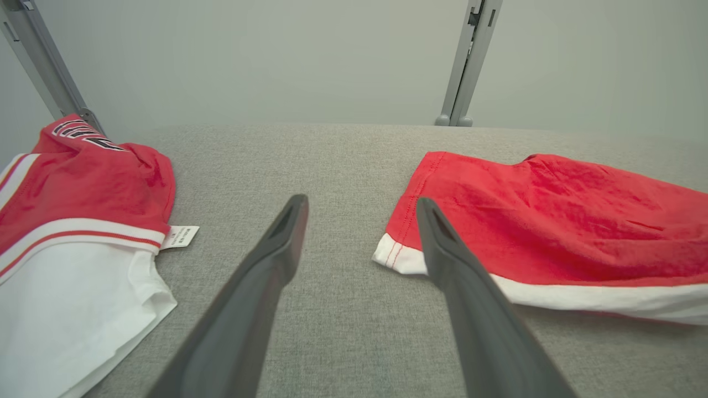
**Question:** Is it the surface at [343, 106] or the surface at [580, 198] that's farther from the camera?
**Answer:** The surface at [343, 106].

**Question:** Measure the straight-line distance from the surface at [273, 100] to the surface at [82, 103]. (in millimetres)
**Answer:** ~506 millimetres.

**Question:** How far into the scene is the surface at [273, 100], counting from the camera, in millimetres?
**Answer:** ~697 millimetres.

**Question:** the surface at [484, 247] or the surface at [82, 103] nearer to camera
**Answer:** The surface at [484, 247].

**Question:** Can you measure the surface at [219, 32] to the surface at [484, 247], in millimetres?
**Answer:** ~684 millimetres.

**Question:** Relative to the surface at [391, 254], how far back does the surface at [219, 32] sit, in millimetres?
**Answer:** ~392 millimetres.

